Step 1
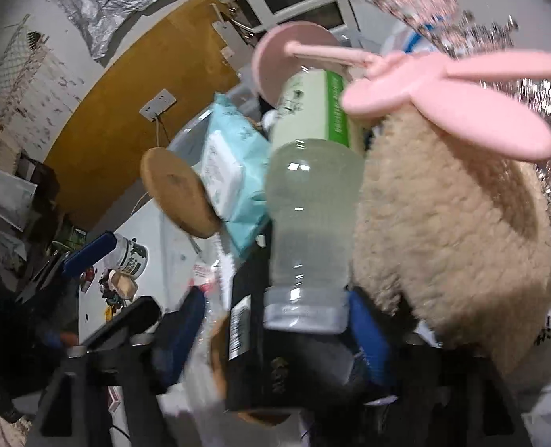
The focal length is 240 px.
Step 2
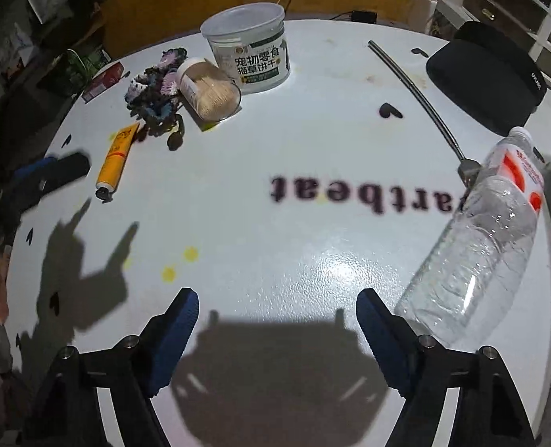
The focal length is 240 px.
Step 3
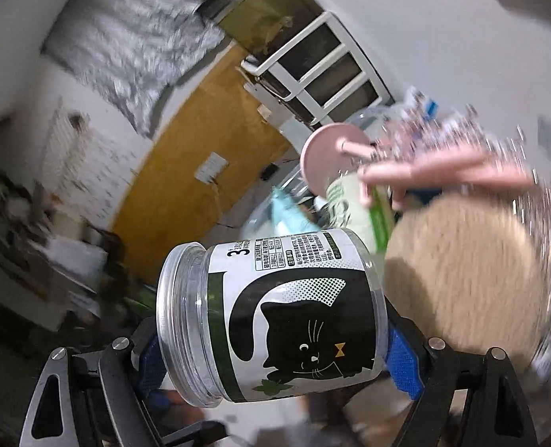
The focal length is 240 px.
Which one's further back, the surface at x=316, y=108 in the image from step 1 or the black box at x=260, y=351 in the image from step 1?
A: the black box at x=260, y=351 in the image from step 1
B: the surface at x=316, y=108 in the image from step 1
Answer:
B
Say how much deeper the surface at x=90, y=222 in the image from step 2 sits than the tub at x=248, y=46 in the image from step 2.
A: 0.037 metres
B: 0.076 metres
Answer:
A
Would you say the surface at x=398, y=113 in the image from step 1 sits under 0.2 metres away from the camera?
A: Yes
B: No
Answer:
A
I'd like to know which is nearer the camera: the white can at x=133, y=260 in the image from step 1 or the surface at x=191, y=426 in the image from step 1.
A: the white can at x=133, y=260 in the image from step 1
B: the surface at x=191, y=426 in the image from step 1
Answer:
B
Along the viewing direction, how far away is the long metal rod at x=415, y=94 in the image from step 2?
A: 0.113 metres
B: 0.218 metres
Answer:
B
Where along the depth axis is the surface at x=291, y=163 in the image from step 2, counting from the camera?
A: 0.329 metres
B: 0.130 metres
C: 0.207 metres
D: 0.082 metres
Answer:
C
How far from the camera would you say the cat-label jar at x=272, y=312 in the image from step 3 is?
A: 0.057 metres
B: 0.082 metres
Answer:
B
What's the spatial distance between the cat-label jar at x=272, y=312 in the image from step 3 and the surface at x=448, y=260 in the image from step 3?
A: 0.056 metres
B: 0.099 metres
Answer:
B
